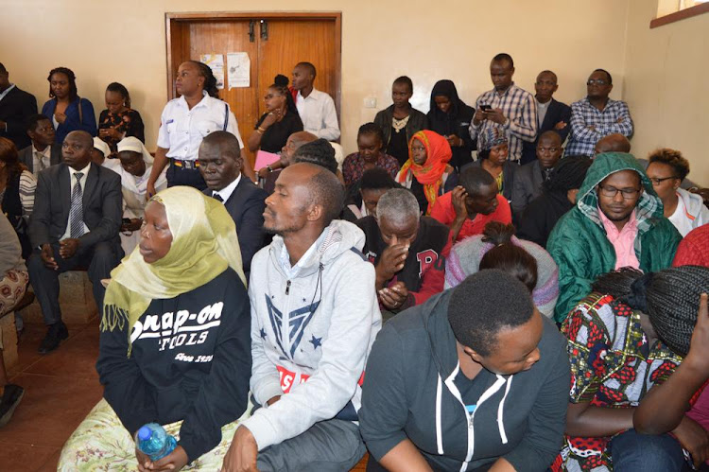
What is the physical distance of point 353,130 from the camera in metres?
6.78

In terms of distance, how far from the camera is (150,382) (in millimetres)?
1991

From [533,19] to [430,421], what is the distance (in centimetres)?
562

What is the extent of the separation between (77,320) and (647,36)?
5506 mm

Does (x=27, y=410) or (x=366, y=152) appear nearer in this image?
(x=27, y=410)

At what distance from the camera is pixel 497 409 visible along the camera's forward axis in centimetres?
168

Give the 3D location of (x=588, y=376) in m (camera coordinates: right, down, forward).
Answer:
(0.70, 0.42, 1.83)

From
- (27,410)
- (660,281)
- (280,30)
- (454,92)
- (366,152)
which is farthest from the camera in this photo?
(280,30)

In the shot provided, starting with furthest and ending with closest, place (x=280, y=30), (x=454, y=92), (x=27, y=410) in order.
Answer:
(x=280, y=30) > (x=454, y=92) > (x=27, y=410)

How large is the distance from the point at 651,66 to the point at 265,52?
3984 mm

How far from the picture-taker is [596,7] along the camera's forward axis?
6.26 m

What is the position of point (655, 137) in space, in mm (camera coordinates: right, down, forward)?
(2697, -881, 5516)

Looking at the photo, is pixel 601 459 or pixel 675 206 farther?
pixel 675 206

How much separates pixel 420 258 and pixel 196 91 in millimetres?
2444

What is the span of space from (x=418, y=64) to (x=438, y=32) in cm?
38

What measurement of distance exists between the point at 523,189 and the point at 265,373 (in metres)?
3.12

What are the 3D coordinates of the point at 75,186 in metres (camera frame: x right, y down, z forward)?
(-1.85, -0.33, 4.09)

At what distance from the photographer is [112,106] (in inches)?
254

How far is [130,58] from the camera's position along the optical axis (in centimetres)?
693

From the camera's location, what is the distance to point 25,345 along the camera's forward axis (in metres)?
3.94

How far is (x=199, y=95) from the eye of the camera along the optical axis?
14.9ft

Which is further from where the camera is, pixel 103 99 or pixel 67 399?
pixel 103 99

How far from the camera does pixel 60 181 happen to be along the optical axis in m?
4.07
